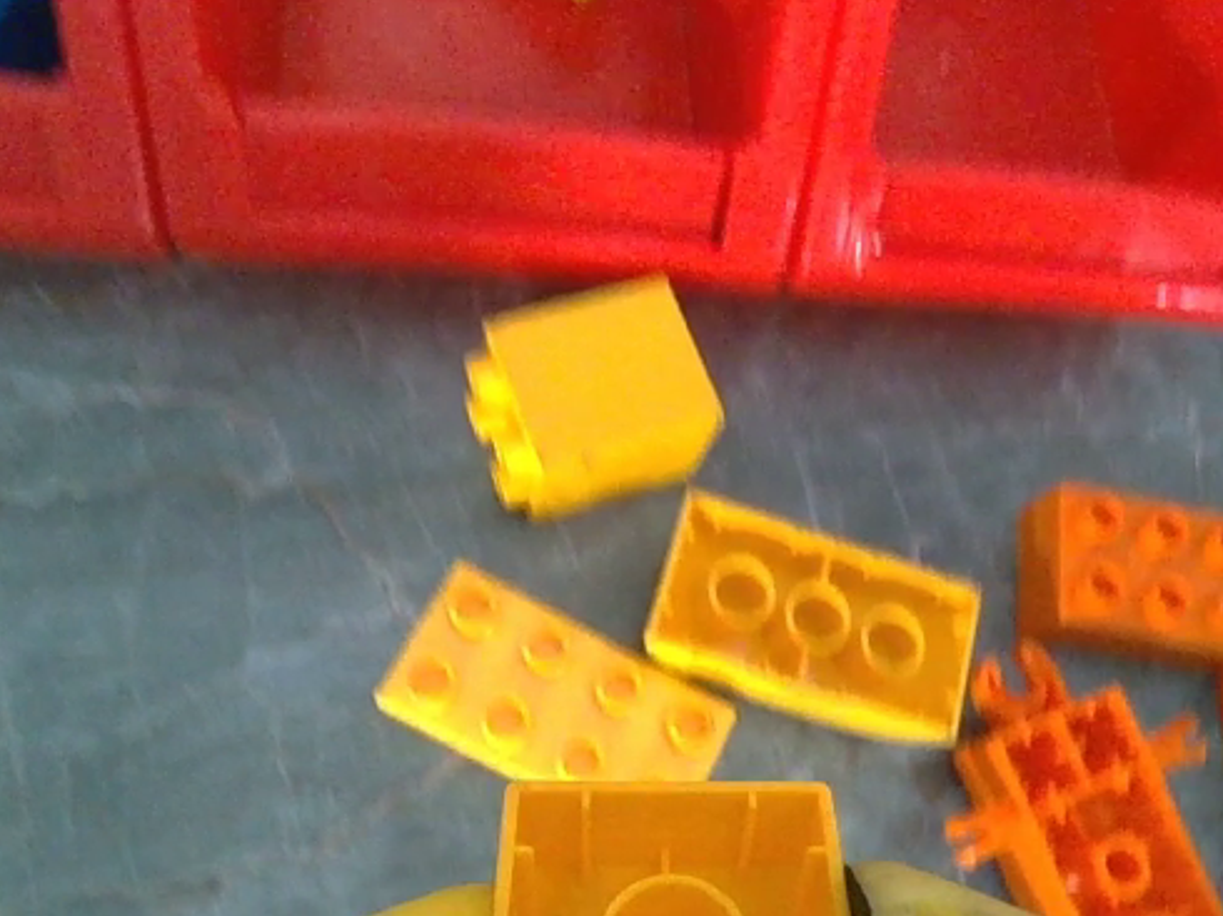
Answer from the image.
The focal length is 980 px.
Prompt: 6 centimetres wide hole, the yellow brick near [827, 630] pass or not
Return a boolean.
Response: true

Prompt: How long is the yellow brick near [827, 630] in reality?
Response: around 6.4 centimetres

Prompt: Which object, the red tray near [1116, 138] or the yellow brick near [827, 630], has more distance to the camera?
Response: the red tray

